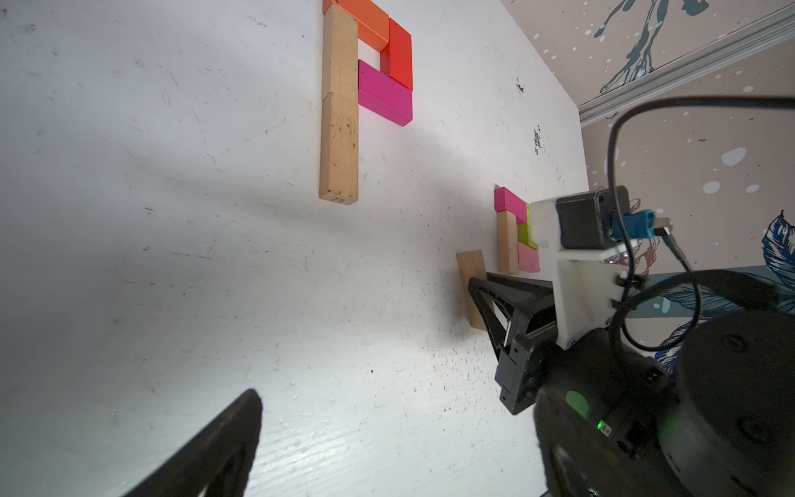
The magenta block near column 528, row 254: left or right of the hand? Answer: Right
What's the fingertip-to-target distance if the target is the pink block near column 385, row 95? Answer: 22.7 cm
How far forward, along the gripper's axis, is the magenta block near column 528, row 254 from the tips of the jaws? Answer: 26.9 cm
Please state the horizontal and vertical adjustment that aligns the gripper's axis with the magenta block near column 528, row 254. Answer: 18.0 cm to the right; 9.6 cm down
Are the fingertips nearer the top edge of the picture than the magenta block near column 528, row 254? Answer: No
